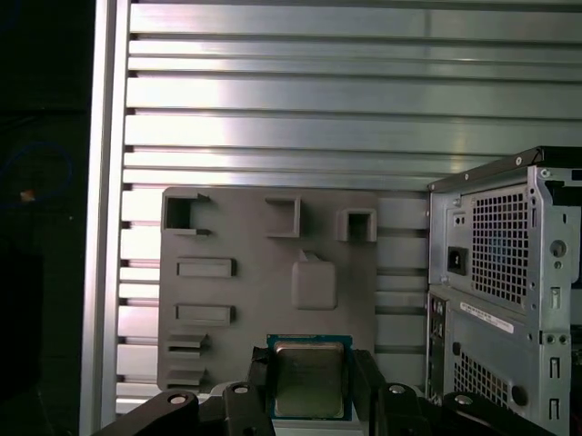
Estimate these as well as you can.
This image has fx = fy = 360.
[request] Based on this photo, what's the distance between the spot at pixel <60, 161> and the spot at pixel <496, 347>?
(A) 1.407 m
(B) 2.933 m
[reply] A
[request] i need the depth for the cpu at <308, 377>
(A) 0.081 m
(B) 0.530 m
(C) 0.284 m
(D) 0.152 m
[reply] D
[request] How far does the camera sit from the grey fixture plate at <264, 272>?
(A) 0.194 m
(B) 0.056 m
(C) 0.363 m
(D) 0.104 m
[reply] C
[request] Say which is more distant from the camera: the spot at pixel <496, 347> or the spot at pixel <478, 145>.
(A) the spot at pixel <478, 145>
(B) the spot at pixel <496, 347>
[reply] A
